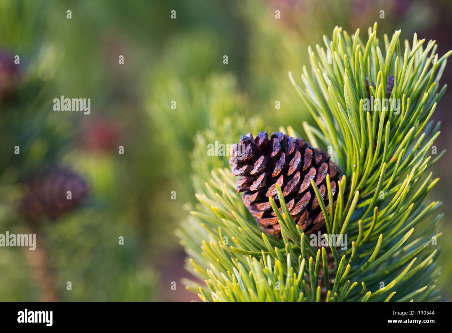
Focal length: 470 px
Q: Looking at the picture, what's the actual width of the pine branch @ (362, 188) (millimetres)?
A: I'd put it at 83 mm.
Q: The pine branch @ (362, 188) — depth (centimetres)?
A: Looks like 17.3 cm.
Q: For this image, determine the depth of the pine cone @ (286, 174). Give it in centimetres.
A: 16.2 cm, roughly.
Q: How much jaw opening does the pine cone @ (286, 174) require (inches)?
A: 1.3 in wide.
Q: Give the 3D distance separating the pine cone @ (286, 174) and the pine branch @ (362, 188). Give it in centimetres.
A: Around 3.2 cm.
